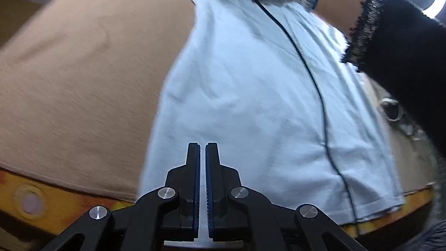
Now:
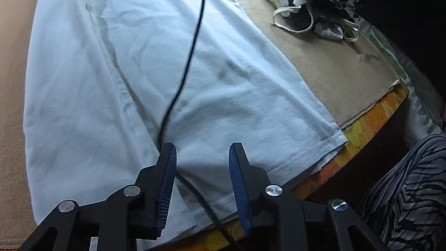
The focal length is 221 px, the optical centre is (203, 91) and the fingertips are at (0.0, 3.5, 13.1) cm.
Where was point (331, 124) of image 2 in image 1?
[397, 189]
